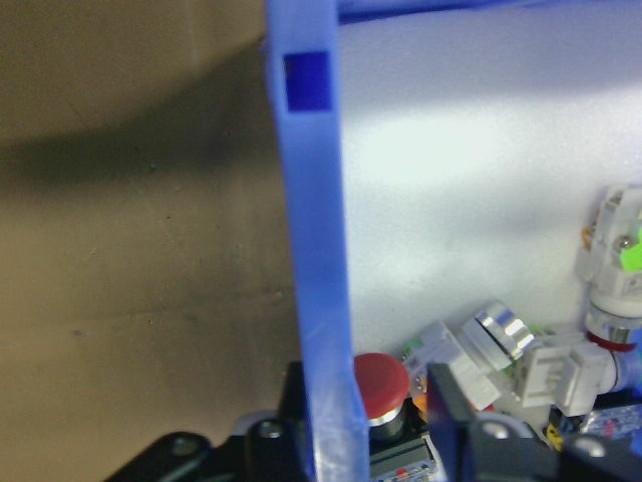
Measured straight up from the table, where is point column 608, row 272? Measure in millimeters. 16 millimetres
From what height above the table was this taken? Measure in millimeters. 212 millimetres
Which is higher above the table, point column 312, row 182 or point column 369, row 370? point column 312, row 182
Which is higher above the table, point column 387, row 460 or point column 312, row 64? point column 312, row 64
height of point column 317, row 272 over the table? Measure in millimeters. 127 millimetres
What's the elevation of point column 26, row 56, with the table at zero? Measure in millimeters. 0 millimetres
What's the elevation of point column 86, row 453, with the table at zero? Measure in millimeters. 0 millimetres
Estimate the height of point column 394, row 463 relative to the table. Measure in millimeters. 40 millimetres
